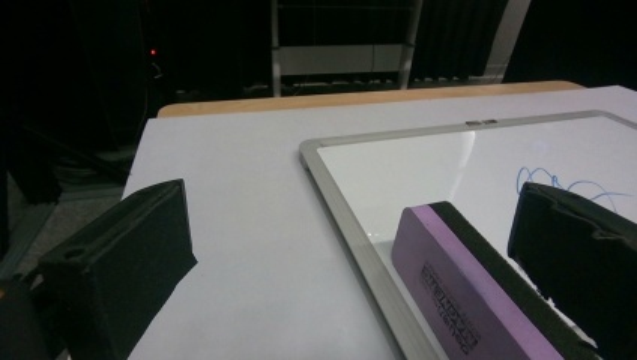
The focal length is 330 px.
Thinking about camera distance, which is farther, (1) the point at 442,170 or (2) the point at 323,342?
(1) the point at 442,170

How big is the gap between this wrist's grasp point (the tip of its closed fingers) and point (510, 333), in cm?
8.7

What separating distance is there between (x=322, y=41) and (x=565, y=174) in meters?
1.67

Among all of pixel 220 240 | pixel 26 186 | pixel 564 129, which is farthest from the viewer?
pixel 26 186

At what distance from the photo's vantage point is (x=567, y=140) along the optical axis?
0.38 meters

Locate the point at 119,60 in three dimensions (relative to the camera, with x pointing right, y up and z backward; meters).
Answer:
(-0.723, 0.435, -1.174)

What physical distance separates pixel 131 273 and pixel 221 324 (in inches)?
5.45

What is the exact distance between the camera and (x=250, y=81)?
189.8 cm

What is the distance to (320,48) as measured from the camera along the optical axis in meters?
1.76

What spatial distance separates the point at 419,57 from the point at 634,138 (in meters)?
2.13

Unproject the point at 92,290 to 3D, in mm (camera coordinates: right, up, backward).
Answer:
(-38, -19, -55)

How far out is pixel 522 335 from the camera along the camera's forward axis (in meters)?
0.13

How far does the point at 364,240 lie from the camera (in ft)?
0.78

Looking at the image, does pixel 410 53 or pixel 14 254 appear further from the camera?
pixel 410 53

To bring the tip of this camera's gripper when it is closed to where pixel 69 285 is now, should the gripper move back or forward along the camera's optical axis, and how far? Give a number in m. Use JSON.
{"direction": "back", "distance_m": 0.059}

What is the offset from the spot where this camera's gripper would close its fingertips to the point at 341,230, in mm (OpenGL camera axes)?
(8, -30, -130)

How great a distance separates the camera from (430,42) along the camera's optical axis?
2.28 metres

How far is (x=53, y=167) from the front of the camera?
1.30 meters

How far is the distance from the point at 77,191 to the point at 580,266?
5.285 feet

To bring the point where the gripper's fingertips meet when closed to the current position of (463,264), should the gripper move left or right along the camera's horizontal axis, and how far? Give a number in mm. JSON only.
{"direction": "right", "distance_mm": 60}

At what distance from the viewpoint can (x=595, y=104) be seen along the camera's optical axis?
509 millimetres

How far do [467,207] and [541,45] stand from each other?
1151 mm

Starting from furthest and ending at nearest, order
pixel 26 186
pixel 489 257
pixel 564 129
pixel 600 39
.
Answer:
pixel 26 186 → pixel 600 39 → pixel 564 129 → pixel 489 257

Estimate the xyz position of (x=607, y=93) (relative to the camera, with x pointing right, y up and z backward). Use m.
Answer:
(0.494, 0.149, -0.553)

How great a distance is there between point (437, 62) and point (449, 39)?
165mm

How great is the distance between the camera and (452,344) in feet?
0.54

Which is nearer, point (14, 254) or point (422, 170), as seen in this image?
point (422, 170)
